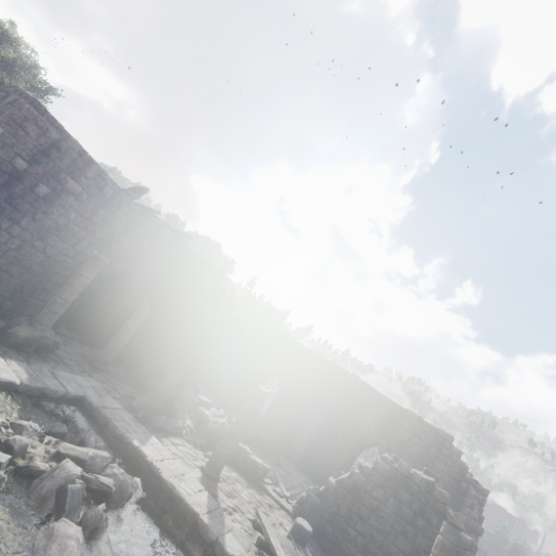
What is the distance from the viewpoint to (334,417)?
22.5 m

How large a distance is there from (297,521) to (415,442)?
44.8 feet

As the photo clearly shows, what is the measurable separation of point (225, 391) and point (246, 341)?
405 centimetres

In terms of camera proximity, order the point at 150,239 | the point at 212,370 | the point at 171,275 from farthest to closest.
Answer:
the point at 212,370 → the point at 171,275 → the point at 150,239

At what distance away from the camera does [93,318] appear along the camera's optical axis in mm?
17286

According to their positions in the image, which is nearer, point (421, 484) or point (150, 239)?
point (421, 484)

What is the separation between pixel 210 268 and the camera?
61.6ft

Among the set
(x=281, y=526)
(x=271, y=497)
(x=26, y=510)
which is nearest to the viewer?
(x=26, y=510)

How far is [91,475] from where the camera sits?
7201 millimetres

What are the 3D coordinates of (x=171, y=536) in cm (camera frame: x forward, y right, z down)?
(785, -244, 598)

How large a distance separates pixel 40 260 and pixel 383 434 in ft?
69.0

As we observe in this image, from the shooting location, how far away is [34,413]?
8.71 meters

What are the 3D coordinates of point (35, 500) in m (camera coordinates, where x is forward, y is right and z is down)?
(6.23, -4.34, 3.99)

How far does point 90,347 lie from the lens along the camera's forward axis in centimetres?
1672

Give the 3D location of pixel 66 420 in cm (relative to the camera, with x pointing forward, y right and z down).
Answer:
(960, -589, 398)

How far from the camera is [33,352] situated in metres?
12.0

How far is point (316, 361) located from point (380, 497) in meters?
12.6

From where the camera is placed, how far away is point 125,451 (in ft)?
31.0

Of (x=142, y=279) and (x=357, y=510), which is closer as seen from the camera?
(x=357, y=510)

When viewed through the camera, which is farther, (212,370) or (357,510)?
(212,370)

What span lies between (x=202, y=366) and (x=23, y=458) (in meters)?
9.65

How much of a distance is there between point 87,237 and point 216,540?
12568 millimetres

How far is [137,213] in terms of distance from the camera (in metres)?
16.2
